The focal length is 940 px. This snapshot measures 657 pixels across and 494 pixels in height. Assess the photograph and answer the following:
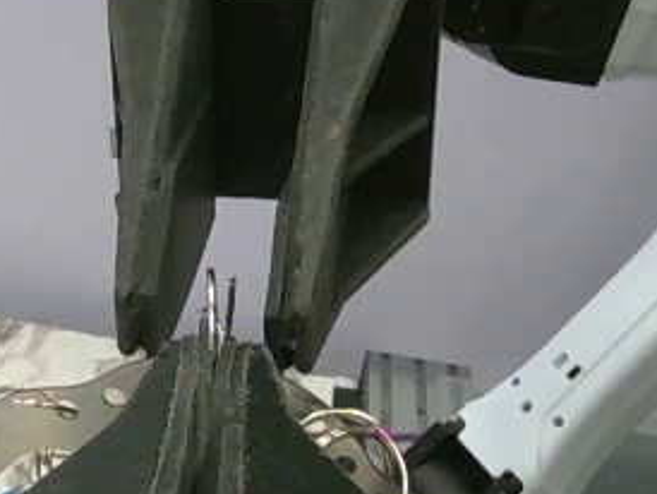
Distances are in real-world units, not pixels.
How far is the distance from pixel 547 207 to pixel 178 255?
620mm

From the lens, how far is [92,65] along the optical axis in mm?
726

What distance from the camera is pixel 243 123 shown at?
0.223 meters

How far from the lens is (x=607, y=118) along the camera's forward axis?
2.399 feet

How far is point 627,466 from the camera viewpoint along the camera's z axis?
0.762 meters

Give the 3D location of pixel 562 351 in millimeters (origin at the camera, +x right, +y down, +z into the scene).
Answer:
(120, 54, 497)

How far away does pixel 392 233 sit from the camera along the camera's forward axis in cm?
20.8

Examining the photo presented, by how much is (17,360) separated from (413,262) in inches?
13.18

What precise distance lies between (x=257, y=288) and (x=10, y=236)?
219 mm

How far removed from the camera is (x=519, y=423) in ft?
1.600

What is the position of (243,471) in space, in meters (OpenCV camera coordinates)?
(-0.009, 0.022, 0.093)

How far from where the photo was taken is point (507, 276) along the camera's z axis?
0.797 metres

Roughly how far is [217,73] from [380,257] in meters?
0.059

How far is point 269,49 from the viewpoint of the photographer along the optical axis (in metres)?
0.215

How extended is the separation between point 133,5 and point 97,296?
0.672 meters

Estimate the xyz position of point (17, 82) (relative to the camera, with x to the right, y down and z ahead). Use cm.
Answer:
(-24.8, -13.1, 73.5)

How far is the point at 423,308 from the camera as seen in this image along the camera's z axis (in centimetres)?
81.4
